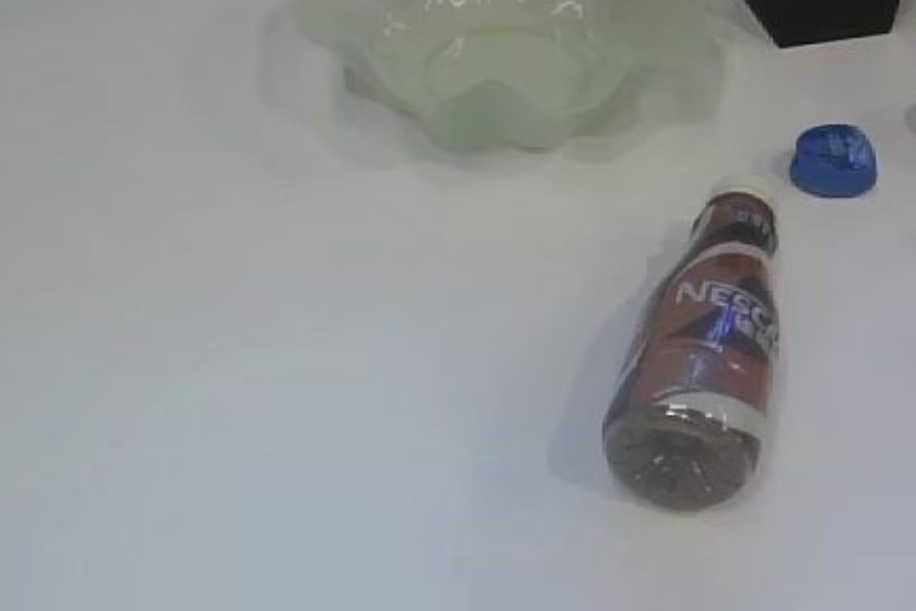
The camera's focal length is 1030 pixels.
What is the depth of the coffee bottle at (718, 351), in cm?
38.5
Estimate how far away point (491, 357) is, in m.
0.449
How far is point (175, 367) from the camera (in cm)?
44.1
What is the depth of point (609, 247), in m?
0.494
